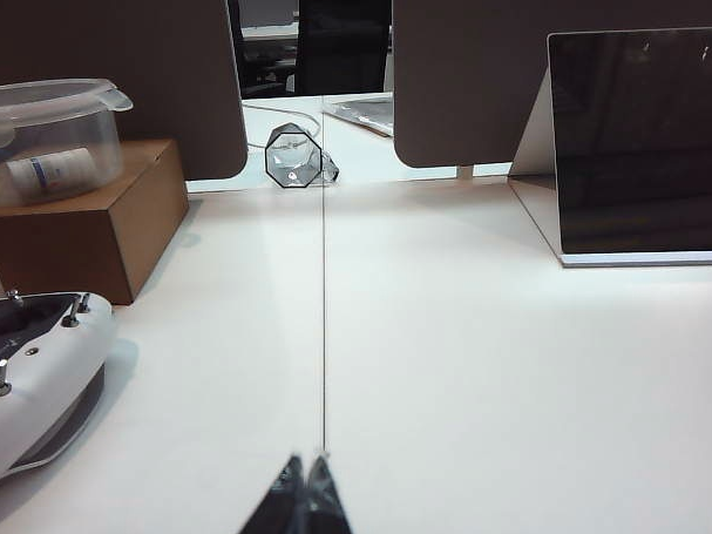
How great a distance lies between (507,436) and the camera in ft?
1.067

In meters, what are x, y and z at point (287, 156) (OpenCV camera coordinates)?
(-0.094, -0.153, 0.737)

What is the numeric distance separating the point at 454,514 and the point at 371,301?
8.64 inches

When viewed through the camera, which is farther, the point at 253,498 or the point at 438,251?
the point at 438,251

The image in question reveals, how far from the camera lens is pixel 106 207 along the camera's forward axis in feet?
1.468

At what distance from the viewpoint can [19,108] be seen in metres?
0.431

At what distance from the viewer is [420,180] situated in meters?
0.756

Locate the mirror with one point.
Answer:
[641, 140]

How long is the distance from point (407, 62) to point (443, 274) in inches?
12.13

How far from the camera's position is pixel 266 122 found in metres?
1.126

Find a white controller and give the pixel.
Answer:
[28, 382]

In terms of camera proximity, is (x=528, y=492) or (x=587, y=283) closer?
(x=528, y=492)

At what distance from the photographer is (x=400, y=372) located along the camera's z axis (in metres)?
0.382

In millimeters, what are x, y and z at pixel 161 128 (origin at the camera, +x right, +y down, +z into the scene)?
(-250, -178, 687)

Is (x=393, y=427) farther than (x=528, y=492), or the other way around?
(x=393, y=427)

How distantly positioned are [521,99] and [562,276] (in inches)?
11.84

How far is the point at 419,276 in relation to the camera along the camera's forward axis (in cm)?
50.7

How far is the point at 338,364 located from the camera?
15.49 inches

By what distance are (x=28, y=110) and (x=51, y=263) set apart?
127 mm
